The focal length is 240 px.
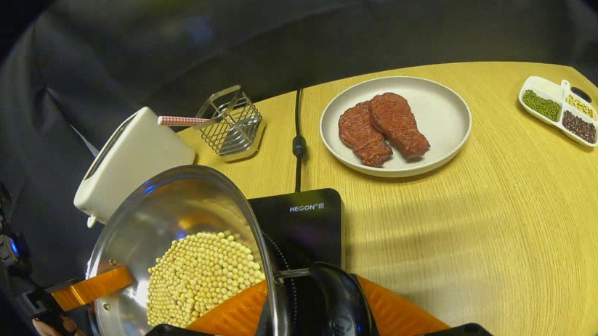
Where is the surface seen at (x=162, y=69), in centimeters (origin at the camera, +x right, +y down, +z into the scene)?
(-34.8, -28.7, 46.6)

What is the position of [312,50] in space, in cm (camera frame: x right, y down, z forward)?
(2.3, -27.6, 42.4)

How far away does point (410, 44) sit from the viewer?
0.38 m

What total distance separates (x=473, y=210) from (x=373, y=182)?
120mm

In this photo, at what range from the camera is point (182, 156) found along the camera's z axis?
396mm

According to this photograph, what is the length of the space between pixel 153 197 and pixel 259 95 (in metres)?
0.39

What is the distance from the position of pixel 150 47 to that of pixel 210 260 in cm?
56.9

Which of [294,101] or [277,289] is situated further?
[294,101]

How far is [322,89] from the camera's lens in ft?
1.50

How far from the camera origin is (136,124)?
310 millimetres

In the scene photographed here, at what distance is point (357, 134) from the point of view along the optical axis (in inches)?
11.51

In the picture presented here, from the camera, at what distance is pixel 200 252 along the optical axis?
0.19 m

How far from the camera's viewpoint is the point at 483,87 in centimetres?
29.4

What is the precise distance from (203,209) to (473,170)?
29.1 cm

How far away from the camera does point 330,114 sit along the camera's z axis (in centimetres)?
33.3

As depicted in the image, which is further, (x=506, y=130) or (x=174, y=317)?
(x=506, y=130)

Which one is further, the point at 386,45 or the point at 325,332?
the point at 386,45

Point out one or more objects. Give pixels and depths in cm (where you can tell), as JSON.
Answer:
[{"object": "black induction cooktop", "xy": [304, 221]}, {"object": "desk", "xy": [504, 243], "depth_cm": 14.5}]
